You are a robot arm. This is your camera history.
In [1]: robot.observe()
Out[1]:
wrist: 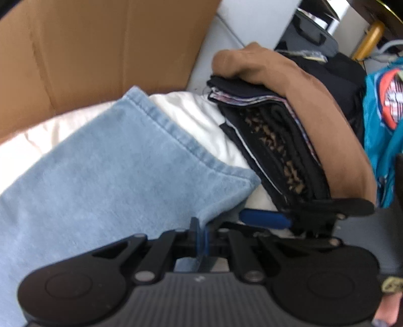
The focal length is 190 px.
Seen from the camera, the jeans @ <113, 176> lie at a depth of 18 centimeters.
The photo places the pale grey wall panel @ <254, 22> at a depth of 26 centimeters.
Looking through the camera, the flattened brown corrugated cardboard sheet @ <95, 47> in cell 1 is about 18 centimeters away.
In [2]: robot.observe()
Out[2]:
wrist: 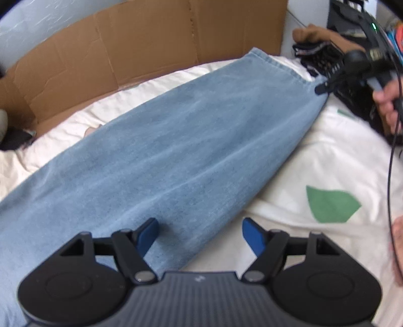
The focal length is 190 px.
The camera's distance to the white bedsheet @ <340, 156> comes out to 20 centimeters.
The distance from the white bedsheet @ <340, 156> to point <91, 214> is 34 centimeters.
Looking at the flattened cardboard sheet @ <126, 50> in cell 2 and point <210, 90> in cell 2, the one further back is the flattened cardboard sheet @ <126, 50> in cell 2.
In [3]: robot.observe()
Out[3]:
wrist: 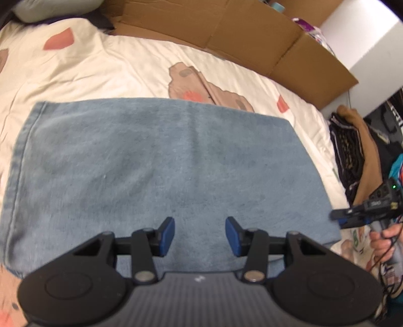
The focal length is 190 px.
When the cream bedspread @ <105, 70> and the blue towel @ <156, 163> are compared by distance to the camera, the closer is the blue towel.
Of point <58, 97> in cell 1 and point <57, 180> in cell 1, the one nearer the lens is point <57, 180> in cell 1.
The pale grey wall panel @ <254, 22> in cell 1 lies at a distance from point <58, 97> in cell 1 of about 38 centimeters.
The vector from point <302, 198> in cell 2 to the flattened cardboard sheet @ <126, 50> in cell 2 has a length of 50 centimeters.
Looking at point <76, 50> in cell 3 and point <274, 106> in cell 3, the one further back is point <274, 106> in cell 3.
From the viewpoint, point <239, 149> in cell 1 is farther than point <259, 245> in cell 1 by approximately 16 centimeters.
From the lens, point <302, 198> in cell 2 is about 18 centimeters away.
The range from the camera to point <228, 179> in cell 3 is 25 centimeters.
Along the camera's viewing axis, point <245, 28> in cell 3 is 38 centimeters out.
